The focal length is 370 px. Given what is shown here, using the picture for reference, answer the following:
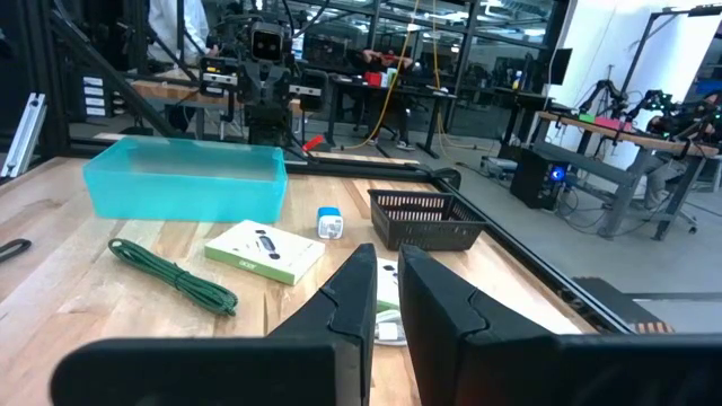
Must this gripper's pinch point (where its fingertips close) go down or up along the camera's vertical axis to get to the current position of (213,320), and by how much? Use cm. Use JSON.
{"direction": "down", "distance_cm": 9.1}

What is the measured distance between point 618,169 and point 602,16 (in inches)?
113.92

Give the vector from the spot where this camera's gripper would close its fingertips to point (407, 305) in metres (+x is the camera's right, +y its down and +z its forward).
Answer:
(0.001, 0.007, -0.018)

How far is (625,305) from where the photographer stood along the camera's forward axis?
2.051 metres

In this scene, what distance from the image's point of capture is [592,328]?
1.368 ft

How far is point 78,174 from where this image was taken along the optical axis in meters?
0.590

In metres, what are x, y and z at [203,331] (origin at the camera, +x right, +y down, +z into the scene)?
(-0.137, 0.114, 0.323)

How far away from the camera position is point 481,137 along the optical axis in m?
5.235

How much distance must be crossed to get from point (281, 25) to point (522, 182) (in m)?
3.434

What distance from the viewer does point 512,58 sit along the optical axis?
4963 mm

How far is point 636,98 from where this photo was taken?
3544 mm

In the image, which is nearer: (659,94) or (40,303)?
(40,303)

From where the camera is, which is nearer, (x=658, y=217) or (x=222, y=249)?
(x=222, y=249)

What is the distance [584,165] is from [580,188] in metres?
0.324

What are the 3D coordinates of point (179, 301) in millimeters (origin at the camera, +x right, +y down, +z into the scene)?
(-173, 96, 353)

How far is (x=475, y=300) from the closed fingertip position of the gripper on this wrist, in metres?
0.039

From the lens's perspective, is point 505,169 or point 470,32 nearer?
point 505,169

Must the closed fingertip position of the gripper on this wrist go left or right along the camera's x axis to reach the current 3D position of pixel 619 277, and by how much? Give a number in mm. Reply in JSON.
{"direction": "right", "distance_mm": 1701}

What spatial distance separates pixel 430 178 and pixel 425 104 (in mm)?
4323

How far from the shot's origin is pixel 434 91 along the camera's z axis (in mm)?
4415

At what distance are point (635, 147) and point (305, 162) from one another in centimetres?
334.2

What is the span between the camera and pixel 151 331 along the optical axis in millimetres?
314

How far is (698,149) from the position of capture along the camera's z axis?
2.752 m

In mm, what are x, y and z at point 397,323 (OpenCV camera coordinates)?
(38, 122, 369)

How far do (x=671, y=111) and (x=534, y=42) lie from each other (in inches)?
98.26

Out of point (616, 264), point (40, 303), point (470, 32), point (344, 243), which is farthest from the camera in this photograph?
point (470, 32)

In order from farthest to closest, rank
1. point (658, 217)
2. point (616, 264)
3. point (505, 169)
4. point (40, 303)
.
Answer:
point (505, 169), point (658, 217), point (616, 264), point (40, 303)
